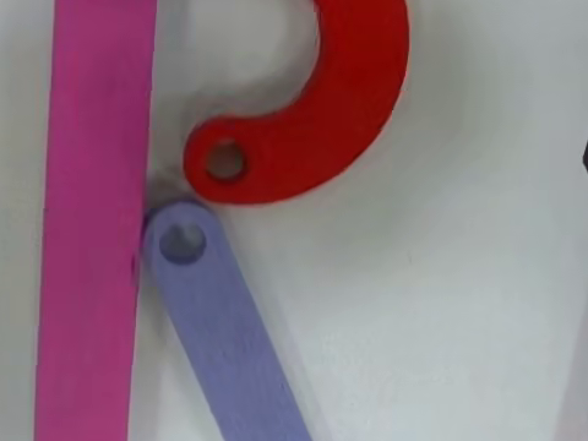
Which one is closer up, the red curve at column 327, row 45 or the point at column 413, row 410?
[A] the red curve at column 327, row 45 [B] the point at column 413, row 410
A
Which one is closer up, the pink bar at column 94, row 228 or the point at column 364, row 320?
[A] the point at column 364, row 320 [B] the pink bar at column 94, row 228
B
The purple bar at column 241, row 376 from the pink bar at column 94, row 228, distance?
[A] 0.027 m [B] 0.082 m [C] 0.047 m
C
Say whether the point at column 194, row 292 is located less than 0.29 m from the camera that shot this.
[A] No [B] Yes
B
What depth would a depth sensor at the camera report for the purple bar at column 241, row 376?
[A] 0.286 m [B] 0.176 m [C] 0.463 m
B
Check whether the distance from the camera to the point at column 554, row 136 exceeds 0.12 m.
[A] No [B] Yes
B
